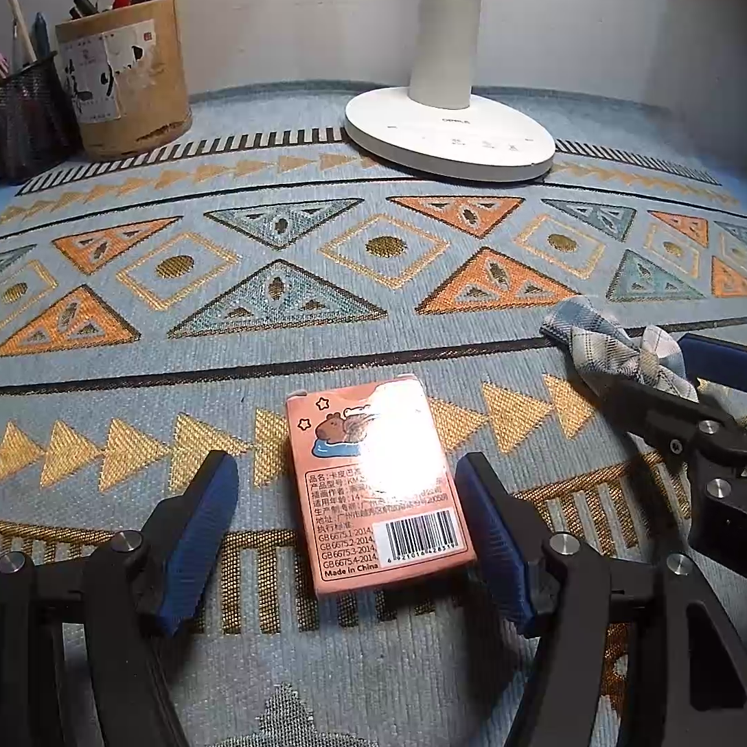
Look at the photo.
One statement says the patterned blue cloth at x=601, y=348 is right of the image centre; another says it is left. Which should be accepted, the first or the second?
The first
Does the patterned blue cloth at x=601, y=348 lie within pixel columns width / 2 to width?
Yes
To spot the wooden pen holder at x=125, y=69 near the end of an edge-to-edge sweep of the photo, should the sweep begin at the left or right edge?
Right
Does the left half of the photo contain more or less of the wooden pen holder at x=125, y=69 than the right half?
More
